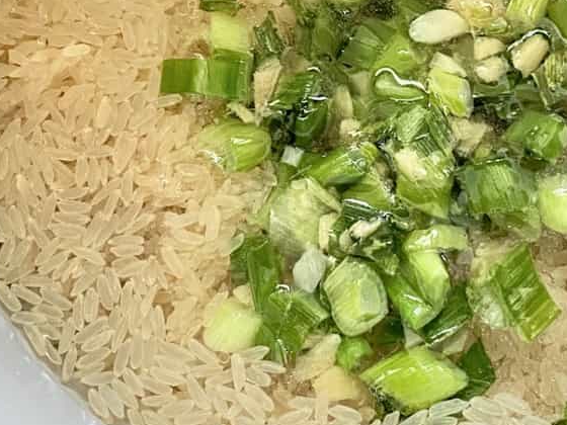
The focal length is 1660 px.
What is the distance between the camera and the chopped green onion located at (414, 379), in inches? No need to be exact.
Its depth is about 11 in.
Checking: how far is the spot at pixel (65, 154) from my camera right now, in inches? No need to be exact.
11 in, roughly.
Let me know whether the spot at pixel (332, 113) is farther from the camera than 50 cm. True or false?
false
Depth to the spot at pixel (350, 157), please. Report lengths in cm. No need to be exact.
Roughly 29 cm from the viewpoint.
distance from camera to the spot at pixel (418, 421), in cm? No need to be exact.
28 cm from the camera.
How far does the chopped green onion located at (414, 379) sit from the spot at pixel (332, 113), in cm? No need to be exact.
Roughly 5 cm in a straight line.
